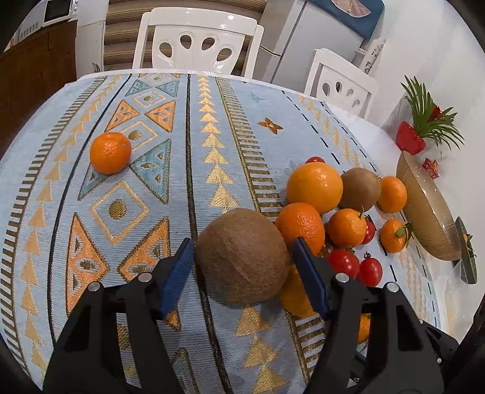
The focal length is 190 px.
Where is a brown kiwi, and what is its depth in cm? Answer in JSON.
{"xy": [242, 258], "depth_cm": 9.4}
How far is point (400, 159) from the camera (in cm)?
25.8
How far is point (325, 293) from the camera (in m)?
0.066
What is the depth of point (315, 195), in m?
0.149
